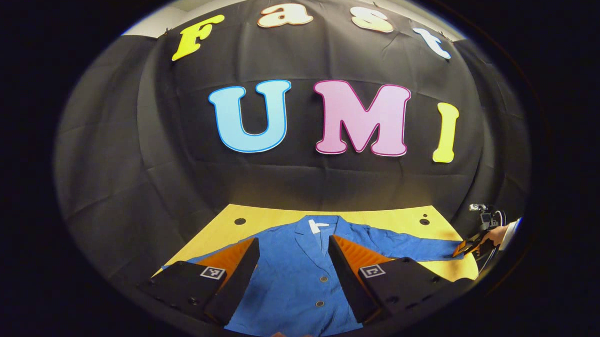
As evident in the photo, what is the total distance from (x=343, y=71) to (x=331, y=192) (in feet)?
1.837

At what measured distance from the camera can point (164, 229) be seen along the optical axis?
0.575 metres

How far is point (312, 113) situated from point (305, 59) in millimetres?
239

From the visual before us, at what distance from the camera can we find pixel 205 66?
1.503 ft

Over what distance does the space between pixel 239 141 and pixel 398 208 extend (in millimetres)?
846

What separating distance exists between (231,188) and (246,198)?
9.4 centimetres

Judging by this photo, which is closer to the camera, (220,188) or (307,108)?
(307,108)

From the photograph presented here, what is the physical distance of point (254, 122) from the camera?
56.5 cm

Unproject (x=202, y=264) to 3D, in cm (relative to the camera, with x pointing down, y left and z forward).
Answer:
(7.6, 6.6, 7.6)

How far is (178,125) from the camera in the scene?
0.589m

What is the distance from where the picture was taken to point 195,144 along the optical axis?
63.5 centimetres

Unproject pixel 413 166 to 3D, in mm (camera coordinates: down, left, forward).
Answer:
(-14, -485, 560)

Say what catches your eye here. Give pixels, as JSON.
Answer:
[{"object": "blue jacket", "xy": [302, 280]}]

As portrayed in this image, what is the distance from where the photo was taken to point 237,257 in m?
0.096

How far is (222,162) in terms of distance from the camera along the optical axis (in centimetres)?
66.7

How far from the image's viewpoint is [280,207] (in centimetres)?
75.5

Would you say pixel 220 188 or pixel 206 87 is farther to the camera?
pixel 220 188
